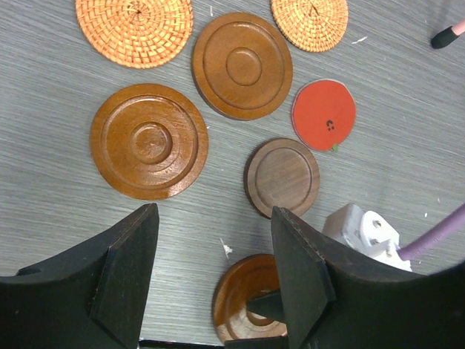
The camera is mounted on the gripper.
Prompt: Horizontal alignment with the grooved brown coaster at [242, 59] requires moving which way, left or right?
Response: right

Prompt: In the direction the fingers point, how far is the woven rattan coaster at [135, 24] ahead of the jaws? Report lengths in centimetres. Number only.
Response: 21.6

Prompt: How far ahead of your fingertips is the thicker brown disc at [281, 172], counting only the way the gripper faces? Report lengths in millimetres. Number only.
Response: 139

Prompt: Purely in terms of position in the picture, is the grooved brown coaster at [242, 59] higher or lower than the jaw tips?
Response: Higher.

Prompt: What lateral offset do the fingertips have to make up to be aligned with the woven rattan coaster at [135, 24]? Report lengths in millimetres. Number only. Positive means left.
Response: 75

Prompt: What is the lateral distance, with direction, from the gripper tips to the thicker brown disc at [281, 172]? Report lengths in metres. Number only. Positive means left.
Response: -0.071

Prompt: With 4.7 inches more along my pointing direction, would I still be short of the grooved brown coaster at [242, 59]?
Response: Yes.

